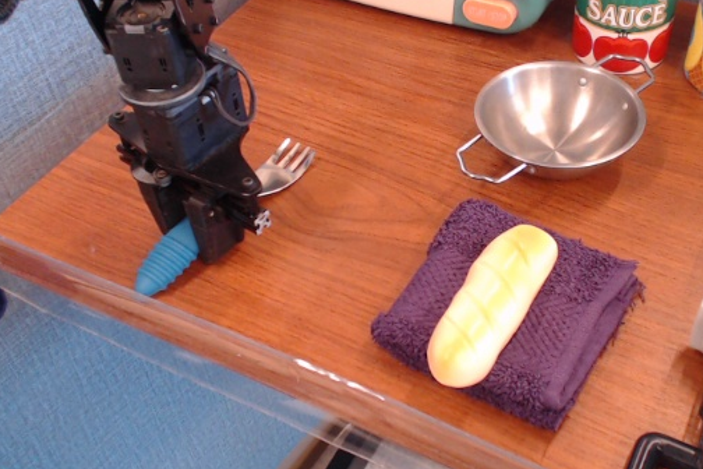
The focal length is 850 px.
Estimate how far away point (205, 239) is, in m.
0.439
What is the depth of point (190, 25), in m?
0.370
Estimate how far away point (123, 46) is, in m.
0.372
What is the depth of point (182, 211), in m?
0.466
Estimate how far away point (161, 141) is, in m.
0.410
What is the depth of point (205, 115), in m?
0.411
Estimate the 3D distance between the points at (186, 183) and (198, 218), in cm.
2.2
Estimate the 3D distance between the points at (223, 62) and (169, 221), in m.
0.103
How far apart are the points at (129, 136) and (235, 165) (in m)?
0.063
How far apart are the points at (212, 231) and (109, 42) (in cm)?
10.4
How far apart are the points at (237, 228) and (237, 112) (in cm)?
6.8
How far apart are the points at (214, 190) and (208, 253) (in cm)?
4.3
